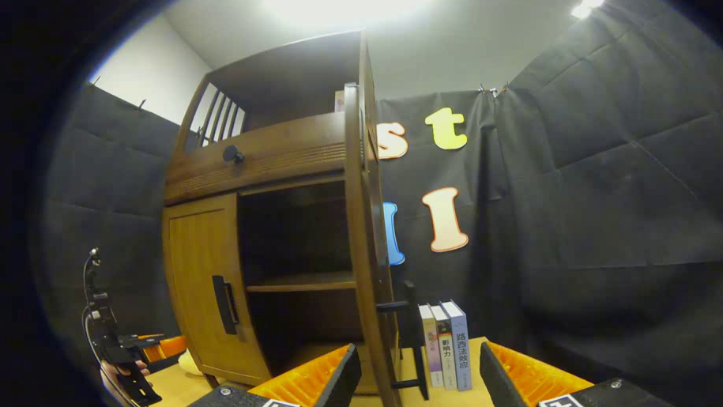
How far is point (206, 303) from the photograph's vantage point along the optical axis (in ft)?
1.554

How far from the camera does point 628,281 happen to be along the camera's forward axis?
322 mm

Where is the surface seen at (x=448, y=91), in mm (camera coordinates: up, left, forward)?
(765, -462, 1295)

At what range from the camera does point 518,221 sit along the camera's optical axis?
832mm

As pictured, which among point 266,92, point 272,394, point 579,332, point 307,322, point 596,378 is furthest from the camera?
point 266,92

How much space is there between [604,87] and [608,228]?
48.8 centimetres

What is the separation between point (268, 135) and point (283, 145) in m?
0.060

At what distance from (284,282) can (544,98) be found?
109.7 centimetres

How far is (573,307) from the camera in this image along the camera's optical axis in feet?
1.622

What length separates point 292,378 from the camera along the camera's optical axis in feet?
0.309

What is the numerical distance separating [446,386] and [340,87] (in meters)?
1.175

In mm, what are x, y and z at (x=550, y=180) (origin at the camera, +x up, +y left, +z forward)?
(111, -632, 688)

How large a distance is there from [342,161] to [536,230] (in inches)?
28.40

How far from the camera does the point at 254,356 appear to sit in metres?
0.432

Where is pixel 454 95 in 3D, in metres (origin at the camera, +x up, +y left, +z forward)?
(0.724, -0.490, 1.266)

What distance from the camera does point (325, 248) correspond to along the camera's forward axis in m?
0.806

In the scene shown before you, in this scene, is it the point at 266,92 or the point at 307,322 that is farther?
the point at 266,92

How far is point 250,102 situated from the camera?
3.173 feet

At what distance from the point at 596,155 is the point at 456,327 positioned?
0.669m

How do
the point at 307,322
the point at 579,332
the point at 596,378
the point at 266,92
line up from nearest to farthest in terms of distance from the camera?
the point at 596,378 < the point at 579,332 < the point at 307,322 < the point at 266,92

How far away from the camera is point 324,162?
492mm

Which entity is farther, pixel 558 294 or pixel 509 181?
pixel 509 181
